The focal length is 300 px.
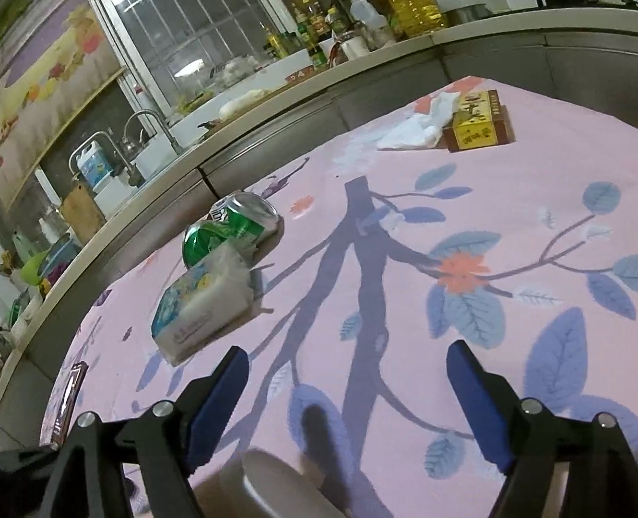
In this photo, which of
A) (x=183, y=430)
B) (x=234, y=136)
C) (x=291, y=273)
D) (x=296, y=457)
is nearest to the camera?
(x=183, y=430)

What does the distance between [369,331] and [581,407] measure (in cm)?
10.9

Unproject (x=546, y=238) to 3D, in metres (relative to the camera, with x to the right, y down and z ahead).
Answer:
(0.121, -0.013, 0.123)

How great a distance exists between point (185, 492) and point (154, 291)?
1.341ft

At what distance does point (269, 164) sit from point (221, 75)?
67.9 cm

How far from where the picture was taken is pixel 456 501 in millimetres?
70

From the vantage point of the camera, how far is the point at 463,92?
0.354 meters

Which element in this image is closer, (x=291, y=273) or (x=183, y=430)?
(x=183, y=430)

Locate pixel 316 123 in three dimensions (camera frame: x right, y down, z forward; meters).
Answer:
(-0.011, -0.350, 0.705)

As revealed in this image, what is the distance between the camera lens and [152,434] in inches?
2.38

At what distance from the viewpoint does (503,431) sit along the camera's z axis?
57mm

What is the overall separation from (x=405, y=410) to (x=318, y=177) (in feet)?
0.978

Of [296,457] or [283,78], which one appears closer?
[296,457]

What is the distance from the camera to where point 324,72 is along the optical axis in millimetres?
644

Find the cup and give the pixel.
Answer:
(287, 506)

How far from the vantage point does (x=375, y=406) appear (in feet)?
0.381

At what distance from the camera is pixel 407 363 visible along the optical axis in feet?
0.404

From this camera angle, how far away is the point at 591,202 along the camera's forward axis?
4.60 inches
